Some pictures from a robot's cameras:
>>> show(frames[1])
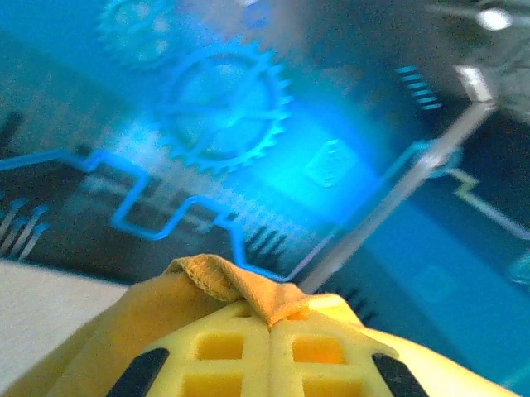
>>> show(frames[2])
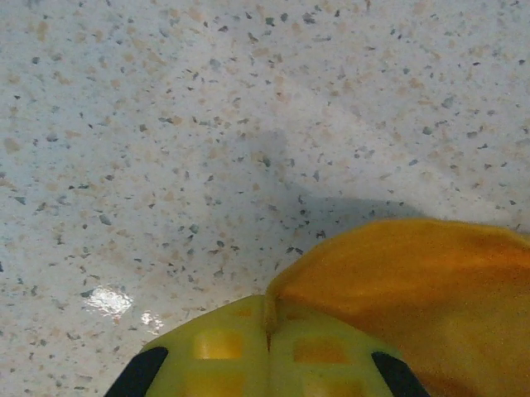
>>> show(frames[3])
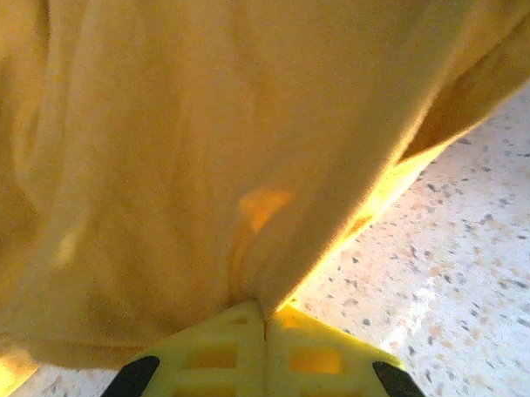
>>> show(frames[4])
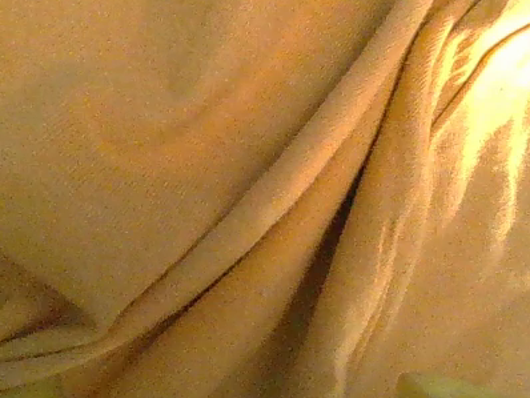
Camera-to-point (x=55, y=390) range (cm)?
about 8.9 centimeters
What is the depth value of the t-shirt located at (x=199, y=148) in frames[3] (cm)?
about 11.7 centimeters
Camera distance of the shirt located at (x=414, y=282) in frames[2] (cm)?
about 11.0 centimeters
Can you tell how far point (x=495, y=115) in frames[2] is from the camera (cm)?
about 10.8 centimeters
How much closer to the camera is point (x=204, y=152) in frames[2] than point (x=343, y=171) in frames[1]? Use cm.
77.5 centimeters
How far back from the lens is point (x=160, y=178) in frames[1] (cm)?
about 68.4 centimeters
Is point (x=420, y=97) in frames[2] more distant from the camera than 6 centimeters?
yes
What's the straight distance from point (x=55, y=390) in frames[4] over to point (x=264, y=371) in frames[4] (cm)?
about 4.0 centimeters
